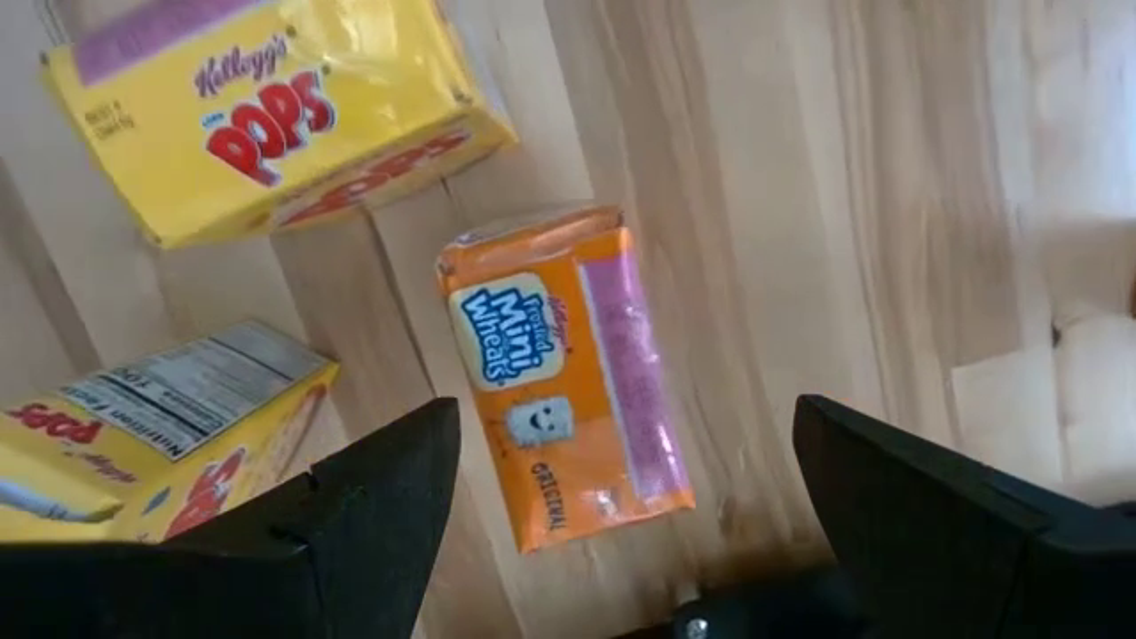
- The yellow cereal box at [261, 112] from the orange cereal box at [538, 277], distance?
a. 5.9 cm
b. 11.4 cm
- a.
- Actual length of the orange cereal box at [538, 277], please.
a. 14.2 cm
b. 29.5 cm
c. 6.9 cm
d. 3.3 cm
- c.
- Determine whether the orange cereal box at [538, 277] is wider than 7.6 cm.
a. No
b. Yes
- a.
